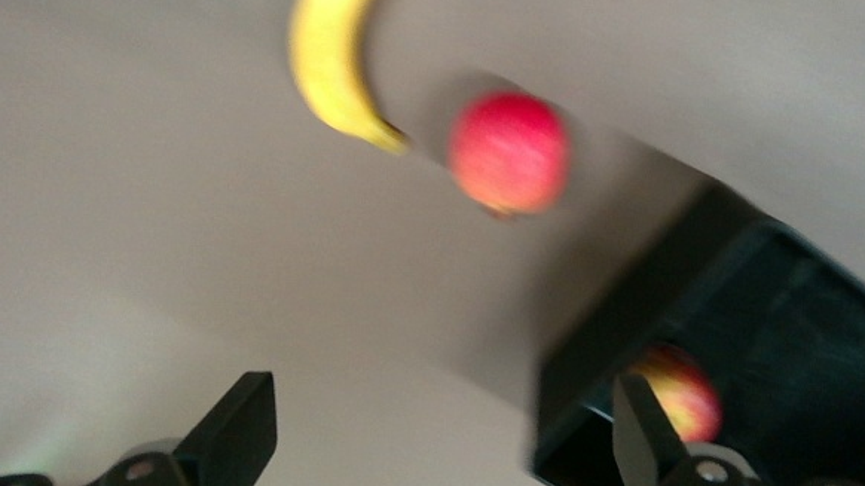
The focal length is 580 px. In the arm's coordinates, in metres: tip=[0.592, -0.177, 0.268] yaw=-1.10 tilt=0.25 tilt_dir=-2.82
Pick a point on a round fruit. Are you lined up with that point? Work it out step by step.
Round fruit: pixel (510, 153)
Going straight down, the gripper lands at: (475, 177)
Error right in the image ≈ 0.022 m
Error up in the image ≈ 0.017 m
Image right, in the arm's axes = (cos(yaw), sin(yaw)) = (cos(-1.10), sin(-1.10)) = (0.454, -0.891)
Image up, in the arm's axes = (-sin(yaw), cos(yaw)) = (0.891, 0.454)
Move = error right × image right + error up × image up = 0.022 × (0.454, -0.891) + 0.017 × (0.891, 0.454) = (0.025, -0.012) m
Goal = tip + move = (0.592, -0.177) + (0.025, -0.012) = (0.617, -0.189) m
Length of the move = √(0.025² + (-0.012)²) = 0.028 m
Lined up (within 0.02 m)? 0.028 ≥ 0.02, so no
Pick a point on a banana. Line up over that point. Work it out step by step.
Banana: pixel (350, 3)
Going straight down, the gripper lands at: (475, 177)
Error right in the image ≈ -0.078 m
Error up in the image ≈ 0.105 m
Image right, in the arm's axes = (cos(yaw), sin(yaw)) = (cos(-1.10), sin(-1.10)) = (0.454, -0.891)
Image up, in the arm's axes = (-sin(yaw), cos(yaw)) = (0.891, 0.454)
Move = error right × image right + error up × image up = -0.078 × (0.454, -0.891) + 0.105 × (0.891, 0.454) = (0.058, 0.117) m
Goal = tip + move = (0.592, -0.177) + (0.058, 0.117) = (0.650, -0.060) m
Length of the move = √(0.058² + 0.117²) = 0.131 m
Lined up before the move (within 0.02 m)? 0.131 ≥ 0.02, so no
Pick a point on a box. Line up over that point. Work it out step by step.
Box: pixel (833, 327)
Going straight down, the gripper lands at: (475, 177)
Error right in the image ≈ 0.280 m
Error up in the image ≈ -0.148 m
Image right, in the arm's axes = (cos(yaw), sin(yaw)) = (cos(-1.10), sin(-1.10)) = (0.454, -0.891)
Image up, in the arm's axes = (-sin(yaw), cos(yaw)) = (0.891, 0.454)
Move = error right × image right + error up × image up = 0.280 × (0.454, -0.891) + (-0.148) × (0.891, 0.454) = (-0.005, -0.317) m
Goal = tip + move = (0.592, -0.177) + (-0.005, -0.317) = (0.587, -0.494) m
Length of the move = √((-0.005)² + (-0.317)²) = 0.317 m
Lined up before the move (within 0.02 m)? 0.317 ≥ 0.02, so no
